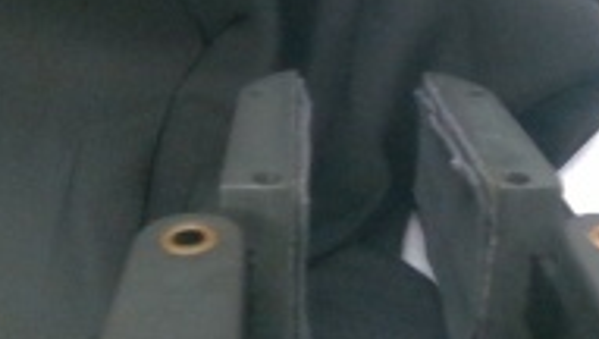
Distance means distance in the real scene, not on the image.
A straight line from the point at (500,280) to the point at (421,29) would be 0.057m long.
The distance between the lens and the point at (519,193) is 0.073m.
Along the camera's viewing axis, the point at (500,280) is 0.076m out.
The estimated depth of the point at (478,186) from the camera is 0.077m.
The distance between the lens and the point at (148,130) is 0.125m.
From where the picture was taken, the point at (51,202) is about 0.118m away.
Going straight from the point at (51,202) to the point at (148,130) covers 0.021m.
